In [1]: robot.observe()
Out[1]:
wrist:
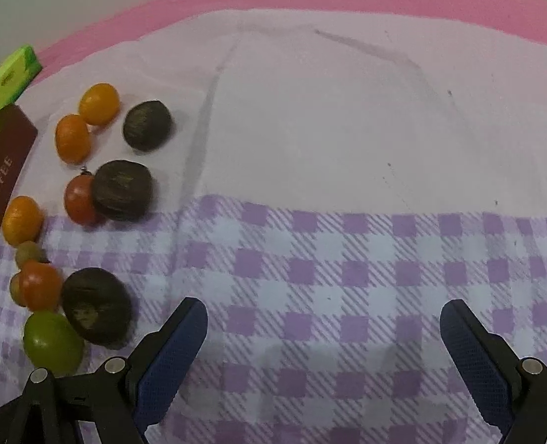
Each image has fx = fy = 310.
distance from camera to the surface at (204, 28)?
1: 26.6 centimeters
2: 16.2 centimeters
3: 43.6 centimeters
1: 26.6 centimeters
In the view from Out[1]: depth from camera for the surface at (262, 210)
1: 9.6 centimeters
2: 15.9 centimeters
2: 15.9 centimeters
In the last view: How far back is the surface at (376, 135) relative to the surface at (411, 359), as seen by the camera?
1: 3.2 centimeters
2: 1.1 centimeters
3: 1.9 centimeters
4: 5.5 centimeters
4: 5.5 centimeters
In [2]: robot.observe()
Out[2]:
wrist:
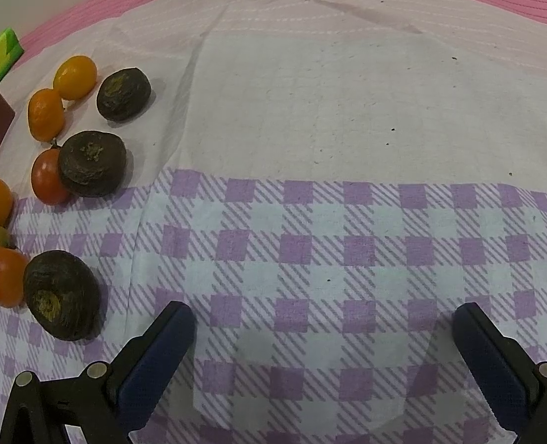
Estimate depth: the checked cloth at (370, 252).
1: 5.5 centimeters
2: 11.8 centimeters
2: 11.8 centimeters
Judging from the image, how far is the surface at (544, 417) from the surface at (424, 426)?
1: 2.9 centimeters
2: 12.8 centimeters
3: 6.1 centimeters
3: 6.1 centimeters
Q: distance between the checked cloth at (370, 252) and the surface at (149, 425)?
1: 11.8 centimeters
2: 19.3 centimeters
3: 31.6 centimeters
1: 11.8 centimeters
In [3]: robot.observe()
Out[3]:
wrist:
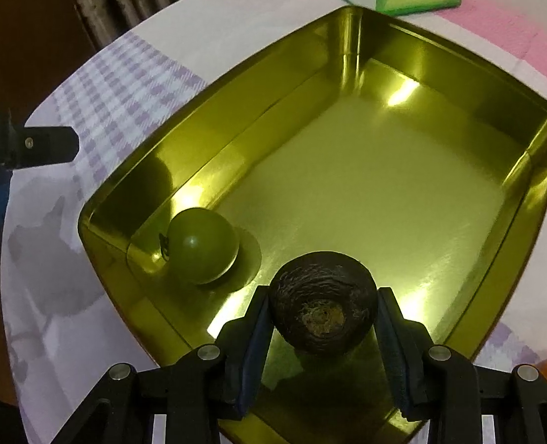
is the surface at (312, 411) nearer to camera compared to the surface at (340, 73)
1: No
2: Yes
2: Yes
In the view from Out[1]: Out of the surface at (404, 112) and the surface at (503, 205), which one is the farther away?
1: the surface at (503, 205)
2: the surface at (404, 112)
2: the surface at (404, 112)
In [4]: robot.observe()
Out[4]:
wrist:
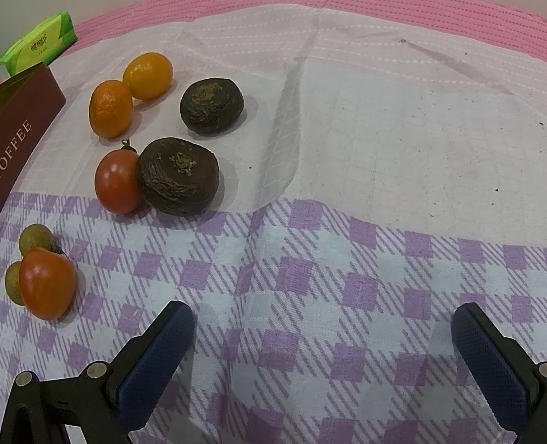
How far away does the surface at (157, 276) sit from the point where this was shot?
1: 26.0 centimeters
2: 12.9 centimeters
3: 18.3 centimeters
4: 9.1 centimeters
2: 12.9 centimeters
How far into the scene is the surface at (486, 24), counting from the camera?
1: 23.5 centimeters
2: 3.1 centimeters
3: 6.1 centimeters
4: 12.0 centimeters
1: 23.5 centimeters
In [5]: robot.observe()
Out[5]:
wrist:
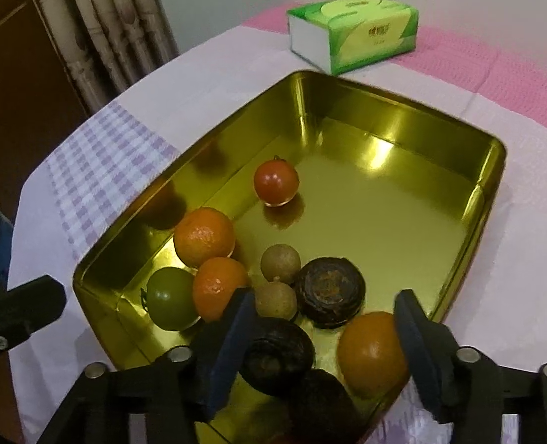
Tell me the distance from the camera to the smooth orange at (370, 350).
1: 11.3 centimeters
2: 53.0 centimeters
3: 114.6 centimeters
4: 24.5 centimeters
1: 11.3 centimeters
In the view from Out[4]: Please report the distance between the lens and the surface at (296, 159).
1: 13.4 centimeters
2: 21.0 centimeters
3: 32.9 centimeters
1: 13.4 centimeters
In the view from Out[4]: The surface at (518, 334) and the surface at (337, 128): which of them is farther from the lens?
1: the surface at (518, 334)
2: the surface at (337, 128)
2: the surface at (337, 128)
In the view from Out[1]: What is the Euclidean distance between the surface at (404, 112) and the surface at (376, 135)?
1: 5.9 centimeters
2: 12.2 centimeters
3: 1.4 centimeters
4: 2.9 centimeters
4: 2.9 centimeters
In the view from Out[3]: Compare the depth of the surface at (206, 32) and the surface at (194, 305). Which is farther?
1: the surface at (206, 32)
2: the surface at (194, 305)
1: the surface at (206, 32)
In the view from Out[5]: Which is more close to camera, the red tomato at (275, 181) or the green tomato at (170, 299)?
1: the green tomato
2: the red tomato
1: the green tomato
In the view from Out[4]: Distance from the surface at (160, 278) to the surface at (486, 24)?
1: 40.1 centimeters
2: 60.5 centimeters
1: 40.1 centimeters
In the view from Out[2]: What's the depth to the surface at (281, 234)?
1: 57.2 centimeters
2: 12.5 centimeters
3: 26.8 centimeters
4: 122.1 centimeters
2: 12.5 centimeters
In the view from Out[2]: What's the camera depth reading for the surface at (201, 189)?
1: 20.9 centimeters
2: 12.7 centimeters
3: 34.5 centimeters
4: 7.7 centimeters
2: 12.7 centimeters
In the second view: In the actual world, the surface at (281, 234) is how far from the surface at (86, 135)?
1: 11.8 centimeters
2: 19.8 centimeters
1: 11.8 centimeters
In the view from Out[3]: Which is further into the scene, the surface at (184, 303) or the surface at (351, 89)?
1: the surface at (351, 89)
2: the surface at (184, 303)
1: the surface at (351, 89)
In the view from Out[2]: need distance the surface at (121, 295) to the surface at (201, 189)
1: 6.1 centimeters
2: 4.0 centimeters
1: 6.1 centimeters
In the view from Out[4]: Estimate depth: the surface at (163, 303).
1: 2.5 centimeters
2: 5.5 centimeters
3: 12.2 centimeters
3: 12.2 centimeters
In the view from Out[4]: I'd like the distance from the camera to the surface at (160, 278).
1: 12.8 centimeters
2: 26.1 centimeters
1: 12.8 centimeters
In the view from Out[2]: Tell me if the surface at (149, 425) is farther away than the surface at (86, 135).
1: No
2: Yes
1: No
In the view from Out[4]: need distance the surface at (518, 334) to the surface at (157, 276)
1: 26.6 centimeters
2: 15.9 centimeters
2: 15.9 centimeters
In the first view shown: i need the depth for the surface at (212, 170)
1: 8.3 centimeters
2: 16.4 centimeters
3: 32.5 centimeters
2: 16.4 centimeters
